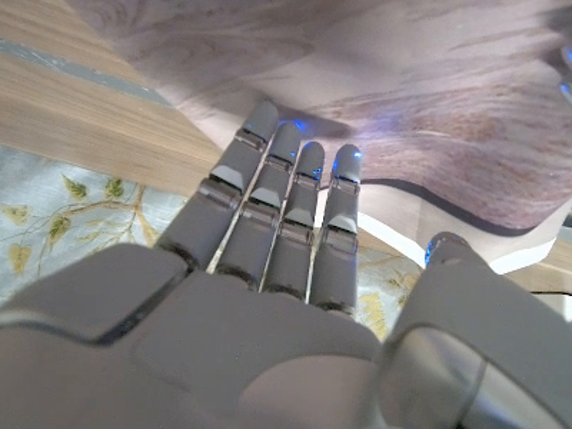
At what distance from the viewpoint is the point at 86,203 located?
1.604ft

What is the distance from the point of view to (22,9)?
7.87 inches

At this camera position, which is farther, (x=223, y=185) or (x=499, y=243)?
(x=499, y=243)

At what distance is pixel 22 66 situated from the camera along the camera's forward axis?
0.260 m

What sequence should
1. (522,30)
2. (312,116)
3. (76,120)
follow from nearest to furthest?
(522,30) < (312,116) < (76,120)

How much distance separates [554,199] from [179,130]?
28.3 centimetres

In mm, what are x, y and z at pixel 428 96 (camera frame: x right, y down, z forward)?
(62, -47, 134)

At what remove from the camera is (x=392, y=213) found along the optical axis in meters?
0.215

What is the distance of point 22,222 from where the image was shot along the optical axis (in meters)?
0.471

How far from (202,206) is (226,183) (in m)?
0.014

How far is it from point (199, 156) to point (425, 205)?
0.774ft

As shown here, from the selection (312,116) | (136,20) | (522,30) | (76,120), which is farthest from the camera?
(76,120)

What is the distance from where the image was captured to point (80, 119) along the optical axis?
0.326 metres

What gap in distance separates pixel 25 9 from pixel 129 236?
329mm

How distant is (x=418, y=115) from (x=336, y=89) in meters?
0.040

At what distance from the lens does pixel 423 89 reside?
0.432 ft

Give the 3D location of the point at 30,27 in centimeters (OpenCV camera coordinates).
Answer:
(-15.6, -10.6, 21.3)

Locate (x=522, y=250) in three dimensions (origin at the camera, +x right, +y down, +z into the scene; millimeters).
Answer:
(152, 22, 191)

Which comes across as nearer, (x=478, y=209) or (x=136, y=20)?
(x=136, y=20)

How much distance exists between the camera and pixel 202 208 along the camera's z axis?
10.1cm

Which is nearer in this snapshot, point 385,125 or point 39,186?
point 385,125

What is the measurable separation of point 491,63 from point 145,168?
1.292 ft

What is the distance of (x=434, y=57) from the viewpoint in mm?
120
